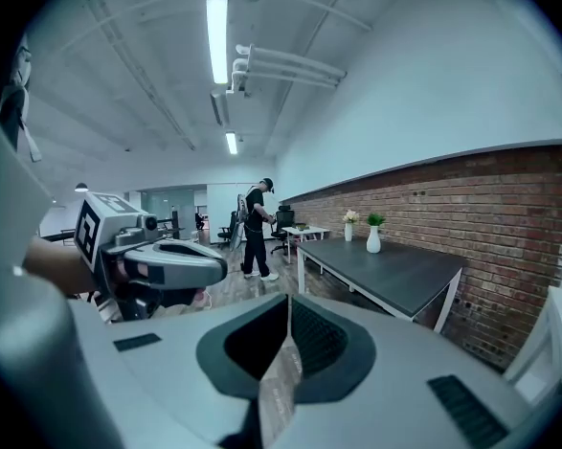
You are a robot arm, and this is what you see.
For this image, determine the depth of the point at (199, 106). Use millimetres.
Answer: 2426
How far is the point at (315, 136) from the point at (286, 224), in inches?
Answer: 90.2
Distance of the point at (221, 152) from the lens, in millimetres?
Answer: 4558
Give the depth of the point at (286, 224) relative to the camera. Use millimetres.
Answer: 3870
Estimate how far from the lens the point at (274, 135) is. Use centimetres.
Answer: 356.2
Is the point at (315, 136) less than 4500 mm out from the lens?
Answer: yes
